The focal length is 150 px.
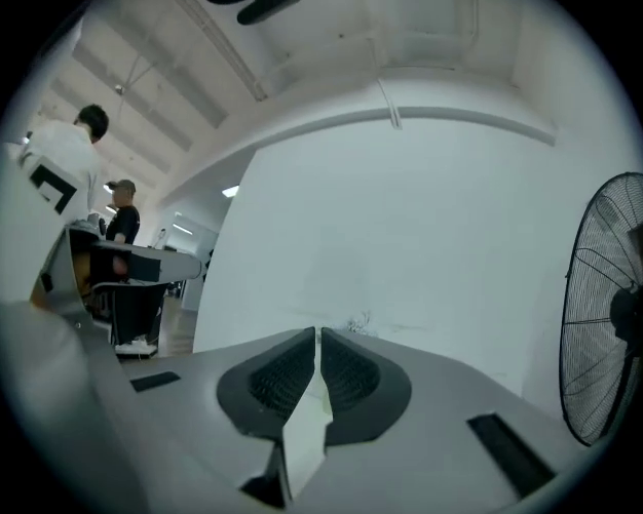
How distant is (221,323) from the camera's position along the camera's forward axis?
0.667 m

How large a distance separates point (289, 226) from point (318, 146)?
0.570 metres

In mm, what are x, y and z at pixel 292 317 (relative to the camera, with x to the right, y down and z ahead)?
(-107, 224, 546)

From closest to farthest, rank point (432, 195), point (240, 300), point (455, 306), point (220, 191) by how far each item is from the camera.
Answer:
point (455, 306), point (432, 195), point (240, 300), point (220, 191)

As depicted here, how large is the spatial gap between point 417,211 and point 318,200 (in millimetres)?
412

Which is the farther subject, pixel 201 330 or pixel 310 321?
pixel 201 330

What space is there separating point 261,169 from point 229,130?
1.643 metres

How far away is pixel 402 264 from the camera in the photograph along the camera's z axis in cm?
47.4

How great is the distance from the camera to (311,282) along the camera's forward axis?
564 millimetres

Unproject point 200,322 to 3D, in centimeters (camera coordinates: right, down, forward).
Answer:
(-70.7, 39.2, 73.8)

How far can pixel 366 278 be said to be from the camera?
0.501m

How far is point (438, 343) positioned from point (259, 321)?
2.099ft

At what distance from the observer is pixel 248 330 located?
595mm

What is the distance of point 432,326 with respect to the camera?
0.383 m

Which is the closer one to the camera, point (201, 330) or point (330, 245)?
point (330, 245)

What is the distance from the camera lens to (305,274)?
58.3cm

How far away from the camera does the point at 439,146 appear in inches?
21.57

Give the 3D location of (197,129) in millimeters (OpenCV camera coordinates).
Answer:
(-2675, -2752, 2202)

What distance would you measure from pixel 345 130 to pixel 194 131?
3.873m

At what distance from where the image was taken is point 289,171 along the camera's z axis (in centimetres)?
83.6

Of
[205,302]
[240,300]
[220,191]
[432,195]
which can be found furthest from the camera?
[220,191]

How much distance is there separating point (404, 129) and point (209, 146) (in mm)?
2753

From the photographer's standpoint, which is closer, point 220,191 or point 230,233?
point 230,233
